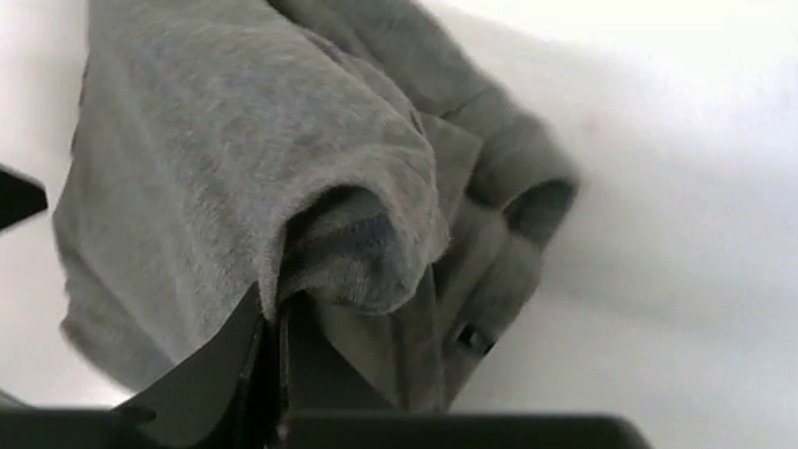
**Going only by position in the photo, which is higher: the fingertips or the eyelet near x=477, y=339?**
The fingertips.

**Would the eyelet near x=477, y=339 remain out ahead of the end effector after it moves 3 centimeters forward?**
Yes.

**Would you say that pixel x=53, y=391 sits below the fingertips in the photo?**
Yes.

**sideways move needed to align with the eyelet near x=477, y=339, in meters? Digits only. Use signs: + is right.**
0.077

